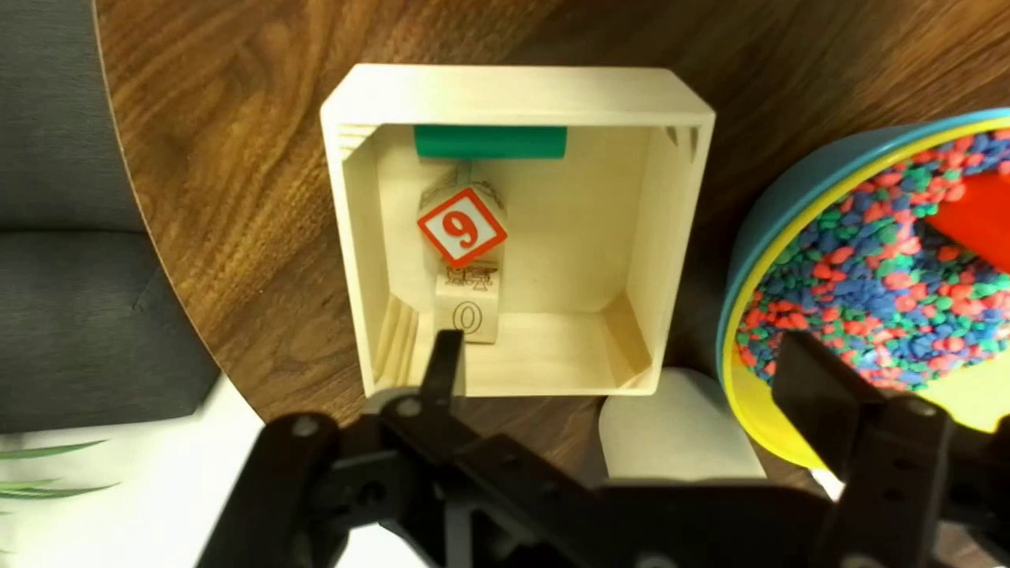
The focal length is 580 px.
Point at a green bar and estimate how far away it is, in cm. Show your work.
Pixel: (488, 141)
Edge pixels: (415, 142), (565, 144)
Size in the image = √((565 - 415)² + (144 - 142)²) = 150 px
Real size ≈ 6.1 cm
Distance from the camera = focal length · real size / size in the image = 580 · 6.1 / 150 = 23.6 cm
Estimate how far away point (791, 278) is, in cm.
26.3
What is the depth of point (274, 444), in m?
0.10
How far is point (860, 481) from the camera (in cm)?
8.7
